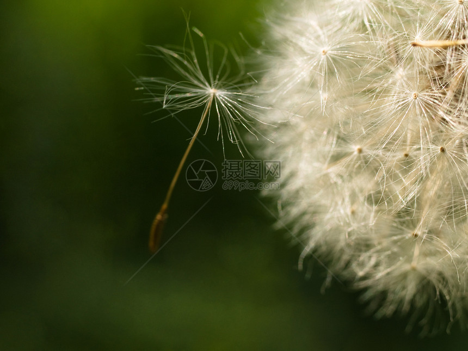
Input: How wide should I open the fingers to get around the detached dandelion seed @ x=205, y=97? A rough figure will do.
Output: Somewhere near 1 centimeter.
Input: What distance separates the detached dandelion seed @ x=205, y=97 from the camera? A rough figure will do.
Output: The depth is 4 centimeters.
